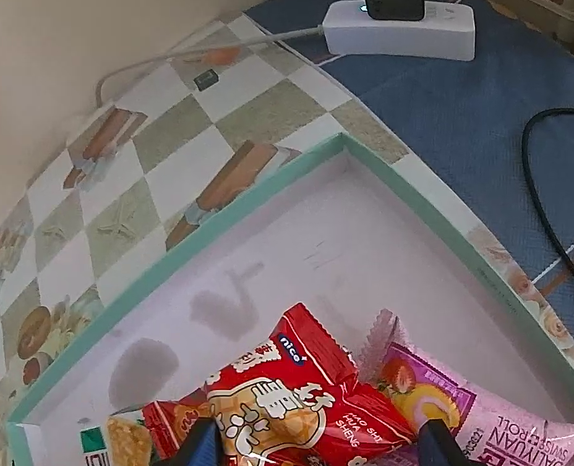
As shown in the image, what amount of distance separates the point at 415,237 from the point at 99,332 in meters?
0.19

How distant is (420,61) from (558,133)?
0.373 ft

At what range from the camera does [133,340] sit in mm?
213

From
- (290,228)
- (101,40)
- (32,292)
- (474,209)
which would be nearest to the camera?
(474,209)

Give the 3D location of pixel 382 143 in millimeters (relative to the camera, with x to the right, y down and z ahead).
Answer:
(57, -57, 225)

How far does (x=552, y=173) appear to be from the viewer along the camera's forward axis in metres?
0.18

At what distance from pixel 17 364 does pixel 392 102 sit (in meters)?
0.35

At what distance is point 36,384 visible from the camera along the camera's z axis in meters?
0.19

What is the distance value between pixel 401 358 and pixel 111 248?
22.1cm

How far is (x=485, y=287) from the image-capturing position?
15.1 centimetres

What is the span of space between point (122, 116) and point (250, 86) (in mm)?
135

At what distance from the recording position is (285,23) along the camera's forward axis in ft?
1.11

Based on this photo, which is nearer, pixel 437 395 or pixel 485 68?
pixel 437 395

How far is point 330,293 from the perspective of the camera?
7.38 inches

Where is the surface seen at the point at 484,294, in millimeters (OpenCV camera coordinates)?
(89, 25, 155)

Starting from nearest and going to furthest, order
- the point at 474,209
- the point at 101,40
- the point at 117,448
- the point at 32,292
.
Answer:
1. the point at 117,448
2. the point at 474,209
3. the point at 32,292
4. the point at 101,40

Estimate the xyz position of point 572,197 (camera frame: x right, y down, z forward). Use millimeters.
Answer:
(159, -31, 173)

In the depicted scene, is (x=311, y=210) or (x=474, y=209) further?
(x=311, y=210)

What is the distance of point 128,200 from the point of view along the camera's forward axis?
10.95 inches

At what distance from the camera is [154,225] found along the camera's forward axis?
9.97 inches

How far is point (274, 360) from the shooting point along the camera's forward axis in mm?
116

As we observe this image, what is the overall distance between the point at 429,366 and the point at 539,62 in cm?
26.0

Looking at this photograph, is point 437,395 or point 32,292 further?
point 32,292
